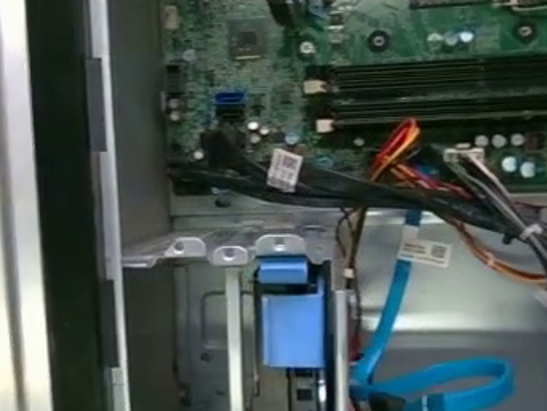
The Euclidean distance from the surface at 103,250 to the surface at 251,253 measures 52 millimetres.
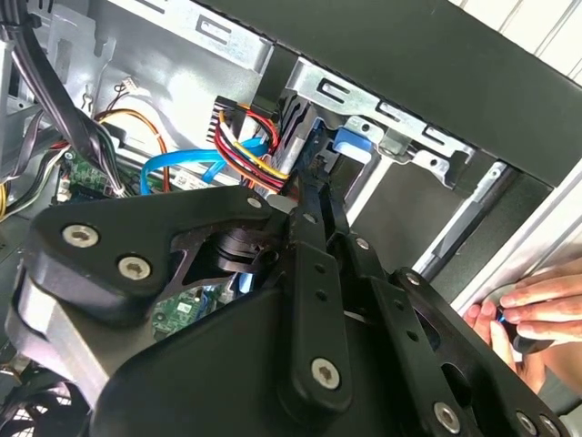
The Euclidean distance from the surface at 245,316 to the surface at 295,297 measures 11 millimetres.
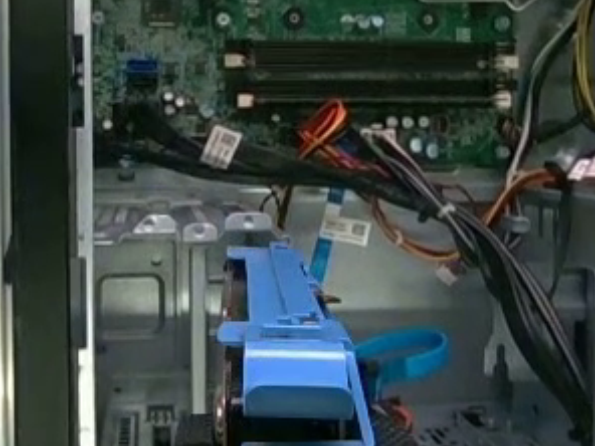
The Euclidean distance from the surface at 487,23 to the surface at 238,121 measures 151 millimetres.
